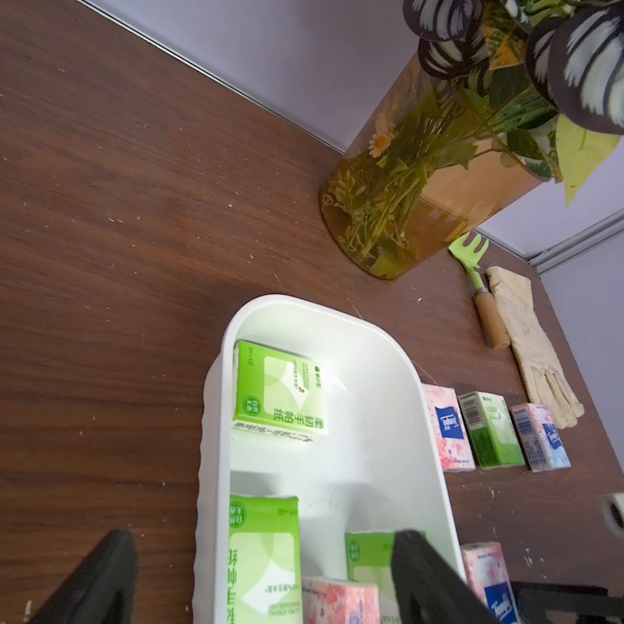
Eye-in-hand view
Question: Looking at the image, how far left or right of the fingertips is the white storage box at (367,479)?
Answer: 7.5 centimetres right, approximately.

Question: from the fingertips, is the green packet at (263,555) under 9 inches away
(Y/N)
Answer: Y

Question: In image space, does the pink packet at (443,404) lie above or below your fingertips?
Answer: In the 2D image, the pink packet at (443,404) is above the fingertips.

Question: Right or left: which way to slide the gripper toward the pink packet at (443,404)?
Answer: Right for the pink packet at (443,404).

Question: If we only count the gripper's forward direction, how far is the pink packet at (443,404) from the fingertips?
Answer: 21.6 centimetres or so.

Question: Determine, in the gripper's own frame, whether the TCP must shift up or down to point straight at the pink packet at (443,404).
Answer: It's down in the gripper's frame.

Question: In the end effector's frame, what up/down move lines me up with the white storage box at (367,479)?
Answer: Move the gripper 13.1 centimetres down.

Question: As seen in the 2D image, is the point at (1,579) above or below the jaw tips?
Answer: In the 2D image, the point at (1,579) is below the jaw tips.

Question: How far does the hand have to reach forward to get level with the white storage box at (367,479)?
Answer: Estimated 13.9 centimetres.

